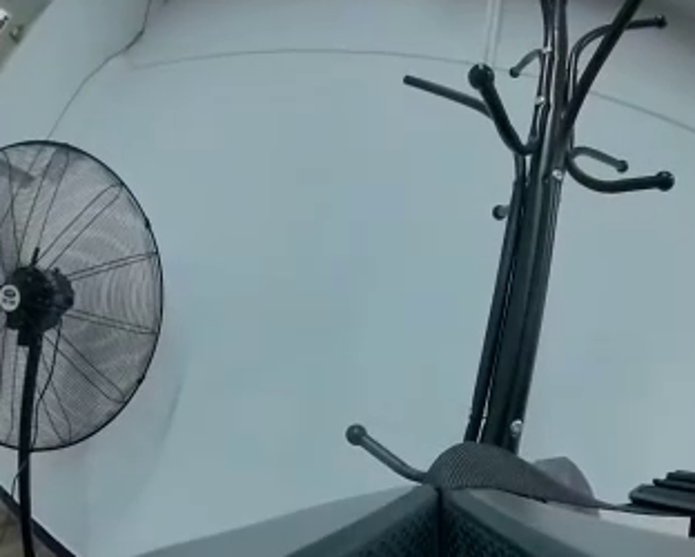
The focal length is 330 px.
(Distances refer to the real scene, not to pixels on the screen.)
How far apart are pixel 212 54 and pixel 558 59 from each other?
5.361ft

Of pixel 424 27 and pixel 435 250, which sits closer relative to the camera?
pixel 435 250

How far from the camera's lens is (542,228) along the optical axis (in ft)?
0.971

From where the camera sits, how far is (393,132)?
110.3cm

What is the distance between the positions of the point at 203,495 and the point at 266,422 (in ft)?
1.101

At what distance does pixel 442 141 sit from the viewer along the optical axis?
1049 millimetres

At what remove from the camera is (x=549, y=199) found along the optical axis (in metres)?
0.299

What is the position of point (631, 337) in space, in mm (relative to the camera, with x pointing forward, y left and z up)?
(719, -791, -152)

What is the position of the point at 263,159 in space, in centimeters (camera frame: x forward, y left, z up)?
(120.1, 30.0, 41.7)

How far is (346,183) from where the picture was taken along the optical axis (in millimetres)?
1084

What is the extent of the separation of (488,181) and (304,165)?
0.605 m

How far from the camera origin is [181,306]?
1.118m

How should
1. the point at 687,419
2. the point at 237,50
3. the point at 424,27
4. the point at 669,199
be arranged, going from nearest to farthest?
the point at 687,419
the point at 669,199
the point at 424,27
the point at 237,50

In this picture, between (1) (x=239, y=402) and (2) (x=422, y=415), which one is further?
(1) (x=239, y=402)

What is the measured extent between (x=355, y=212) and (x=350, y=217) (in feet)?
0.064

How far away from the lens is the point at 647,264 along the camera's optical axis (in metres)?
0.765

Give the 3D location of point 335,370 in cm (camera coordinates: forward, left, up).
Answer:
(92.0, 3.9, -25.4)

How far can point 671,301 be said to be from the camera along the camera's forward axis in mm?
711

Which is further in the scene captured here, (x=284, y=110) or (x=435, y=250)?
(x=284, y=110)

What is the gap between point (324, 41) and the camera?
1.324 meters

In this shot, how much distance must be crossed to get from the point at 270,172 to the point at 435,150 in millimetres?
556

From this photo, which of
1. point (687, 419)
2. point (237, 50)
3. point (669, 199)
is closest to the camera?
point (687, 419)

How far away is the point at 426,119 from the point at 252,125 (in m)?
0.641
